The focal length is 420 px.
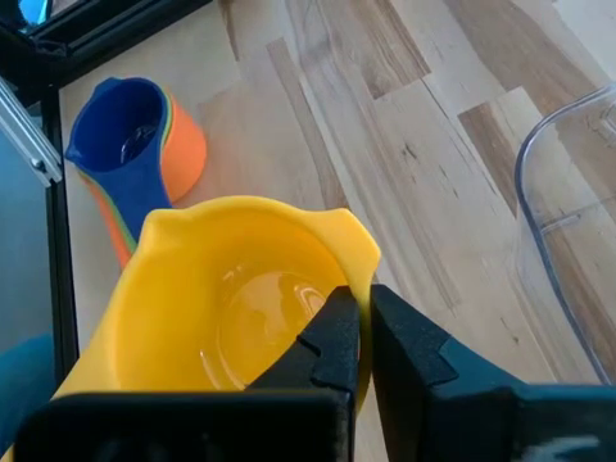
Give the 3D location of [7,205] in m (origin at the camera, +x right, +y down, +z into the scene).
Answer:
(-1.176, -0.097, 1.660)

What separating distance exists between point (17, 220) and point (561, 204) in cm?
186.6

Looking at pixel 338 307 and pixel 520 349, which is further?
pixel 520 349

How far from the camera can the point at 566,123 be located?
0.802 feet

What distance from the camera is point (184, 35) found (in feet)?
1.266

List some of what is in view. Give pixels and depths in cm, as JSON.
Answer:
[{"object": "yellow measuring cup", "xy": [231, 320], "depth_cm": 13.8}]

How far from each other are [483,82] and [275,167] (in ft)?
0.503

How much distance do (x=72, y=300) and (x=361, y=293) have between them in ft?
1.016

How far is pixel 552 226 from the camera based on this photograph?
0.753 feet

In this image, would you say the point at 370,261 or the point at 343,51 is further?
the point at 343,51

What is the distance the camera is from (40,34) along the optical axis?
0.415 m

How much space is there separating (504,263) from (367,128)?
0.419 ft

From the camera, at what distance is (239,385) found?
0.442ft

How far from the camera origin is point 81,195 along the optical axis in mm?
364

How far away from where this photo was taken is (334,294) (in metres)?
0.099

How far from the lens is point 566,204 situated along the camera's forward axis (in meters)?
0.230

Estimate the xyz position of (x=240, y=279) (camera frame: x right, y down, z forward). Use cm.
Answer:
(-2.2, 1.6, 13.8)

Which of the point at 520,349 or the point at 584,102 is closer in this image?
the point at 520,349
